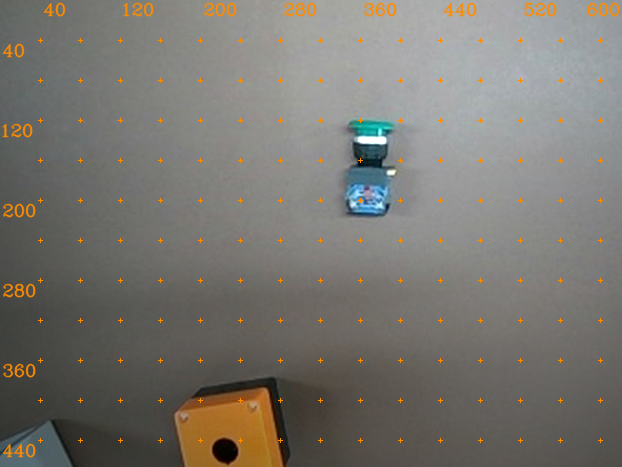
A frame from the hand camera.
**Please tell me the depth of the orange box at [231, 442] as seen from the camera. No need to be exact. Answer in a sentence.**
I'd say 62 cm.

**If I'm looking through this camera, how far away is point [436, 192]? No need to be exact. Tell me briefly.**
61 cm.

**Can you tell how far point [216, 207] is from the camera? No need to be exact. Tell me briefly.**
65 cm from the camera.

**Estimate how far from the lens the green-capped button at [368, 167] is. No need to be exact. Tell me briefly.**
60 cm from the camera.

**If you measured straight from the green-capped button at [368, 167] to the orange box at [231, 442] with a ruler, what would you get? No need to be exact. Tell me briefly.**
Around 26 cm.

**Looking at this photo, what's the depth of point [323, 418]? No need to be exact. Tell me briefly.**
Close to 66 cm.

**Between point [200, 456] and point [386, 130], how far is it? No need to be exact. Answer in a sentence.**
They're about 31 cm apart.

